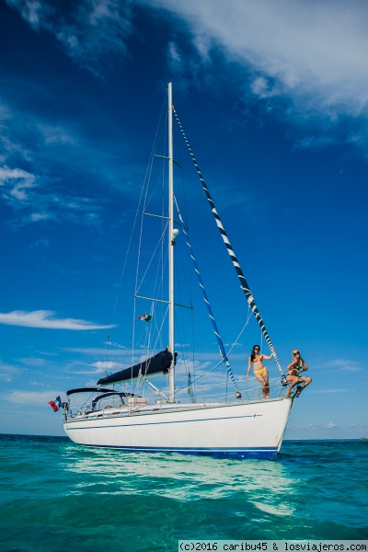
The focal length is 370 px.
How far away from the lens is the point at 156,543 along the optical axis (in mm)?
5559

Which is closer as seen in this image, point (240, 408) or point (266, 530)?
point (266, 530)

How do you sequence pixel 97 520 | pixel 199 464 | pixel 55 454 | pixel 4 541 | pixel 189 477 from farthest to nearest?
pixel 55 454 > pixel 199 464 > pixel 189 477 > pixel 97 520 > pixel 4 541

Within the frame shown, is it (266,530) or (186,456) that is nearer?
(266,530)

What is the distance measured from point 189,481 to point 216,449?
5.12 metres

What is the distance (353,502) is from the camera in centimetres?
843

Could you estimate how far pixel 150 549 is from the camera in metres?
5.33

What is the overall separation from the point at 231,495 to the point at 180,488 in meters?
1.47

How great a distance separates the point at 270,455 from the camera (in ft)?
46.8

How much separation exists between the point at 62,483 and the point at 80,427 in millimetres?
14451

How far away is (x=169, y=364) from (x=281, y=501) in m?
12.3

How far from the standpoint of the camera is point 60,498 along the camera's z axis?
8.12 m

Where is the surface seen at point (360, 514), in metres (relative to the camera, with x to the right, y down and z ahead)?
(3.44, 4.66, 7.27)

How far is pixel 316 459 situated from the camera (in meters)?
19.1

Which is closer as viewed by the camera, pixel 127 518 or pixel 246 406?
pixel 127 518

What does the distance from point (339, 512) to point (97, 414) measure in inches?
742

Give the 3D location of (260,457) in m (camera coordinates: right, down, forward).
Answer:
(2.95, 6.97, 14.28)

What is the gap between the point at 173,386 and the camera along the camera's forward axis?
64.2 ft

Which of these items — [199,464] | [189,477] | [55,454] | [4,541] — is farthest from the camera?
[55,454]

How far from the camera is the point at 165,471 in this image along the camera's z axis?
12.0 m

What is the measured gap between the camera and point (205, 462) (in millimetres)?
13773

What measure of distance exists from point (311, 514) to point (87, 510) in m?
4.28

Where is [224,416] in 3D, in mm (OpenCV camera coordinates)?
(1612, 5523, 14664)
